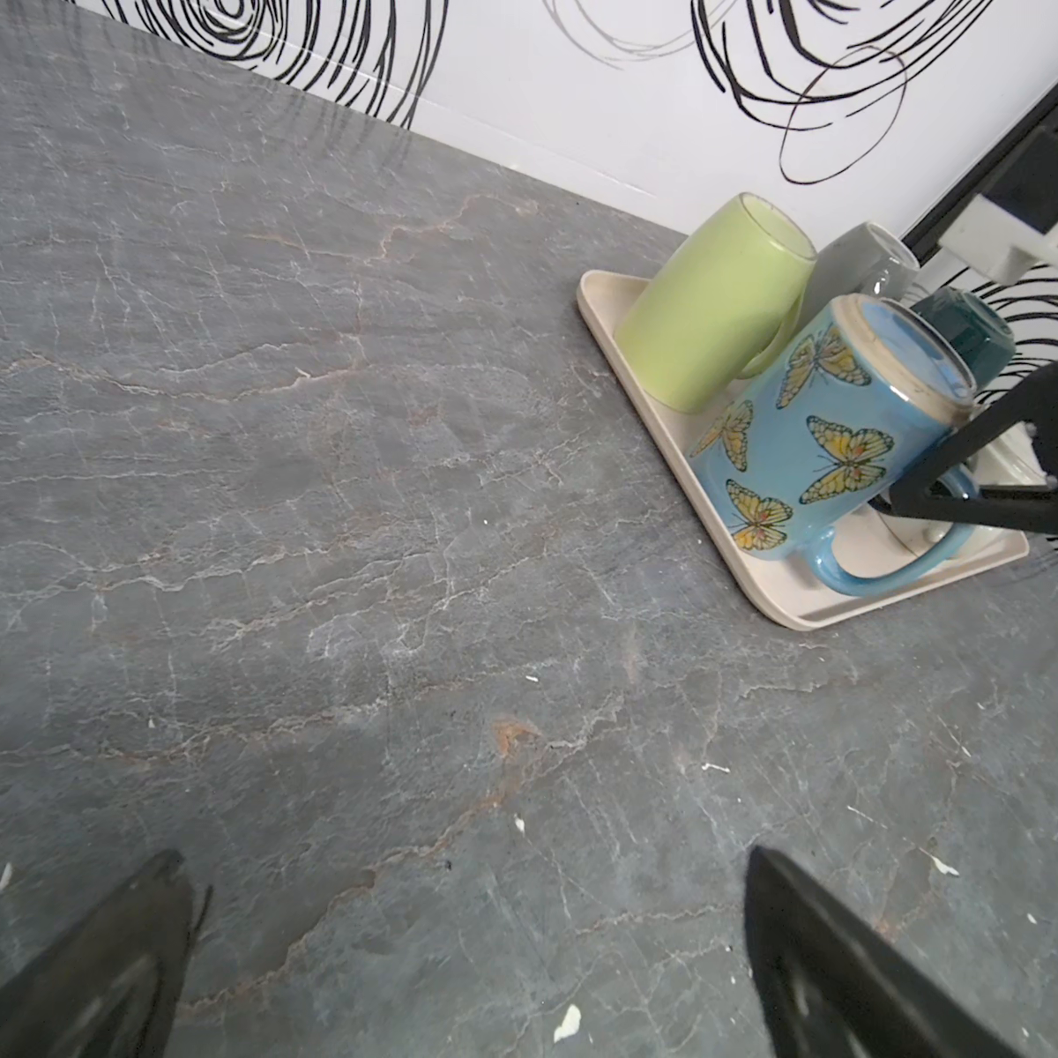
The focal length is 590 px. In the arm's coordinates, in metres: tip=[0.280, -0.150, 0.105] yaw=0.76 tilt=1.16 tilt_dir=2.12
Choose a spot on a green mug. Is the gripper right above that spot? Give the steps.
Green mug: pixel (711, 302)
Going straight down, the gripper lands at: (320, 929)
Error right in the picture ≈ 0.169 m
Error up in the picture ≈ 0.293 m
Picture right, in the arm's axes = (cos(yaw), sin(yaw)) = (cos(0.76), sin(0.76)) = (0.725, 0.689)
Picture up, in the arm's axes = (-sin(yaw), cos(yaw)) = (-0.689, 0.725)
Move = error right × picture right + error up × picture up = 0.169 × (0.725, 0.689) + 0.293 × (-0.689, 0.725) = (-0.079, 0.329) m
Goal = tip + move = (0.280, -0.150) + (-0.079, 0.329) = (0.201, 0.179) m
Distance to move = √((-0.079)² + 0.329²) = 0.338 m
Lined up (within 0.02 m)? 0.338 ≥ 0.02, so no
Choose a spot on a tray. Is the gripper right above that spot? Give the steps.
Tray: pixel (784, 600)
Going straight down, the gripper lands at: (320, 929)
Error right in the picture ≈ 0.241 m
Error up in the picture ≈ 0.157 m
Picture right, in the arm's axes = (cos(yaw), sin(yaw)) = (cos(0.76), sin(0.76)) = (0.725, 0.689)
Picture up, in the arm's axes = (-sin(yaw), cos(yaw)) = (-0.689, 0.725)
Move = error right × picture right + error up × picture up = 0.241 × (0.725, 0.689) + 0.157 × (-0.689, 0.725) = (0.067, 0.280) m
Goal = tip + move = (0.280, -0.150) + (0.067, 0.280) = (0.347, 0.130) m
Distance to move = √(0.067² + 0.280²) = 0.288 m
Lined up (within 0.02 m)? 0.288 ≥ 0.02, so no
